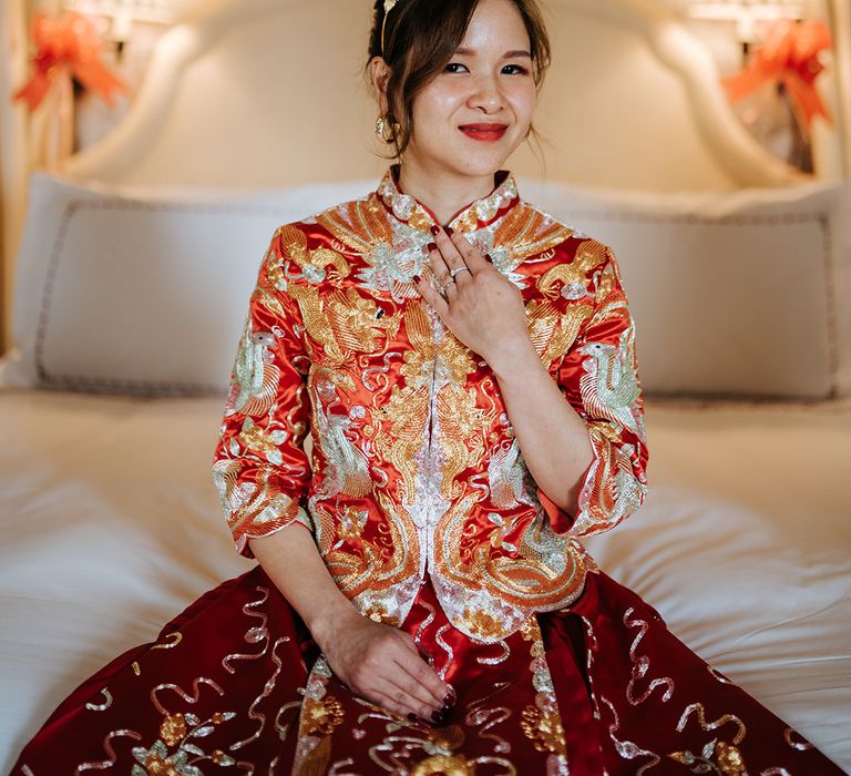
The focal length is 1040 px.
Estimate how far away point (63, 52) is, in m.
2.79
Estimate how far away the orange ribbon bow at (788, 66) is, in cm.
275.4
